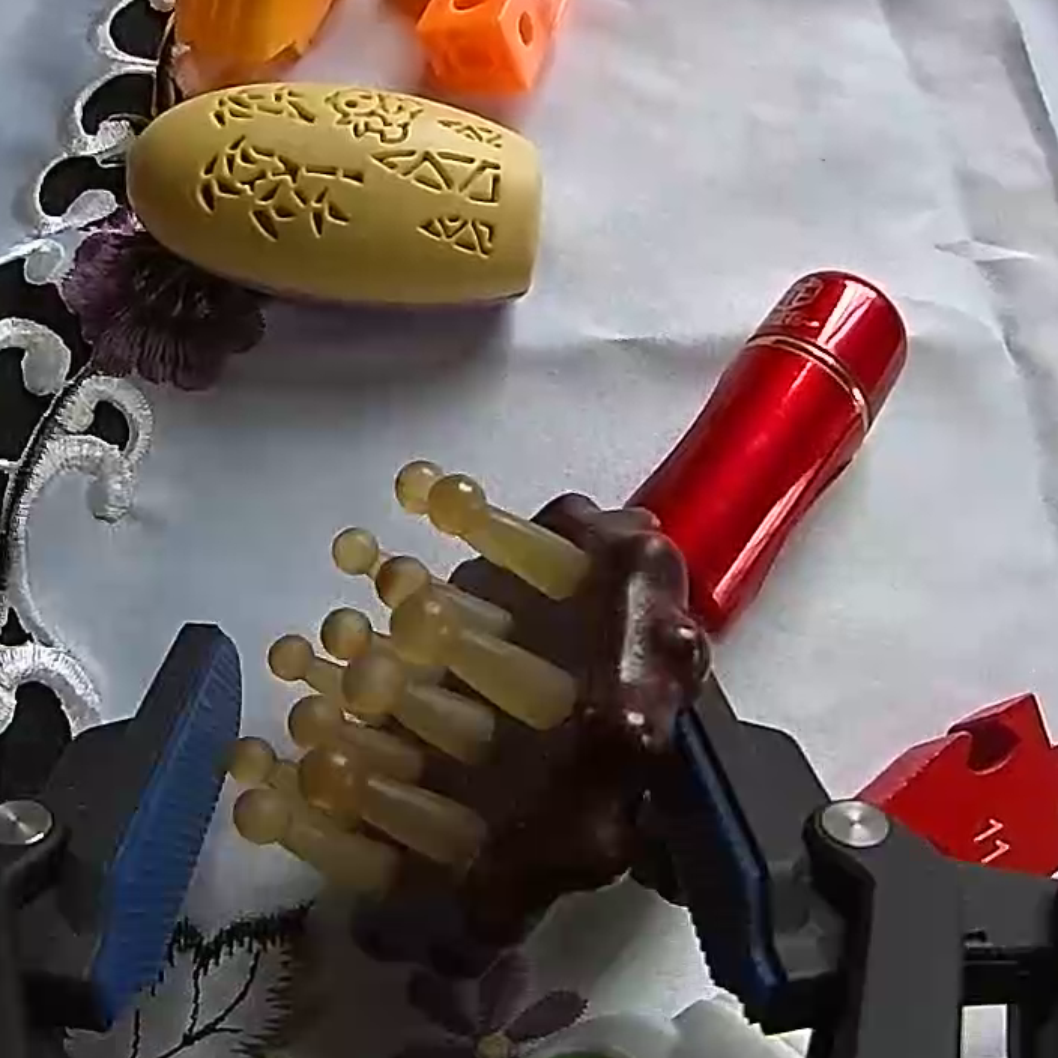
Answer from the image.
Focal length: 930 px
<question>Rotating the image by a full turn, which half holds the yellow oval case at (298, 190), right or left?</question>
<answer>Left.</answer>
<question>Of two statements, 'the red tube is left of the centre' and 'the red tube is right of the centre', which is true, the first or the second?</question>
<answer>The second.</answer>
<question>Does the red tube appear somewhere other than left of the photo's centre?</question>
<answer>Yes.</answer>
